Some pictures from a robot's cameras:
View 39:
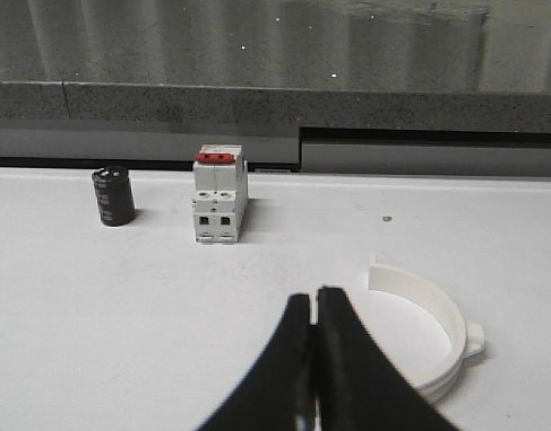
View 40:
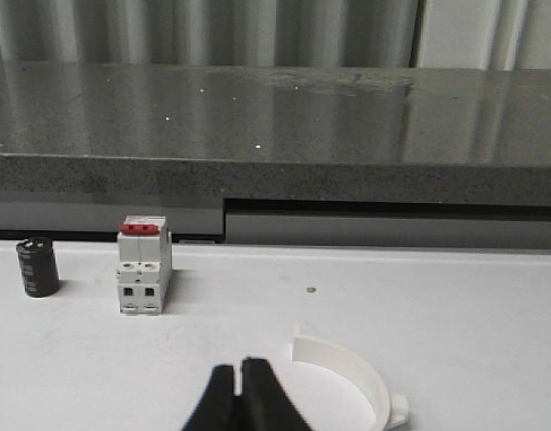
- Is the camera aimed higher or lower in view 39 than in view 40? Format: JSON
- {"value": "lower"}
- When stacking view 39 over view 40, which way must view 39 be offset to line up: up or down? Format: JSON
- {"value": "down"}
